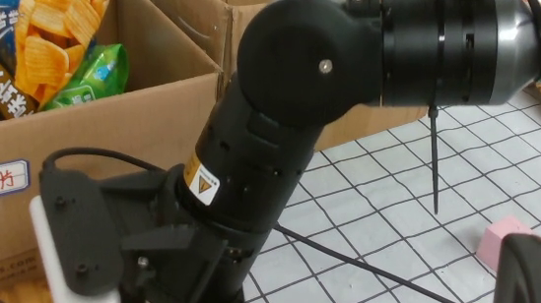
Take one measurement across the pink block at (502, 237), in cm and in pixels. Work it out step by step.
Actual size ≈ 4.8 cm
Edges: (481, 259), (519, 221)
Apparent size = √((519 − 481)² + (259 − 221)²) = 54 px
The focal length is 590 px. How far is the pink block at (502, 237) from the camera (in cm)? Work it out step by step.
Depth = focal length × actual size / apparent size = 590 × 4.8 / 54 = 52.4 cm
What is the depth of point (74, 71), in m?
0.477
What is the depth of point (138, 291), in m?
0.301
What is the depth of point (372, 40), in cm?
25.8
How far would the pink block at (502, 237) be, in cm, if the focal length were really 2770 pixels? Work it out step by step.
Depth = focal length × actual size / apparent size = 2770 × 4.8 / 54 = 246.2 cm
